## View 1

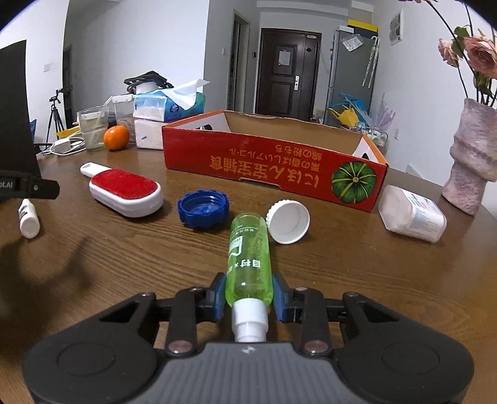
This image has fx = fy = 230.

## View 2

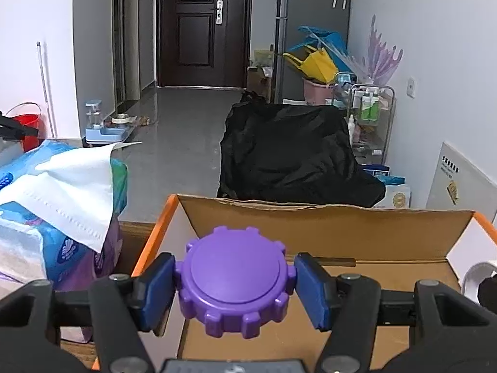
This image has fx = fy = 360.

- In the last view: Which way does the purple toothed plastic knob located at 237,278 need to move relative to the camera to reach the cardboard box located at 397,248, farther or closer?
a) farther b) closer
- a
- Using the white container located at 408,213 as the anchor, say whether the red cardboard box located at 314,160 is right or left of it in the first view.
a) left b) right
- a
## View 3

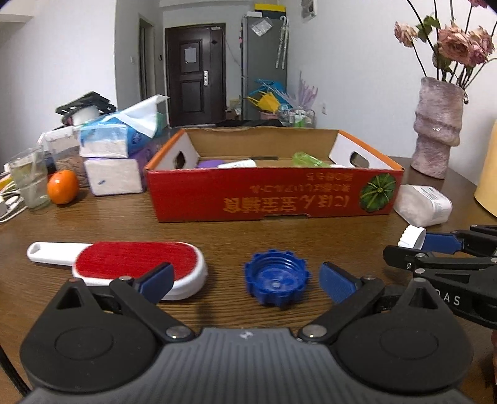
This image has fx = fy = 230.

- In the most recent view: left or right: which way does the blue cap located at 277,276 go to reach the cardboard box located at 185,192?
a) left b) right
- a
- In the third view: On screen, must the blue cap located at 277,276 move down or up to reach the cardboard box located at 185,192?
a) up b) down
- a
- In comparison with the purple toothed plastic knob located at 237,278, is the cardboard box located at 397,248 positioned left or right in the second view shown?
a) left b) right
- b
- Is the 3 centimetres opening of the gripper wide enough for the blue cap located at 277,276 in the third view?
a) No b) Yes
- a
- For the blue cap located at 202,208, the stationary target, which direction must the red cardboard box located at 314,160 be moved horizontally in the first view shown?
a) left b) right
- a
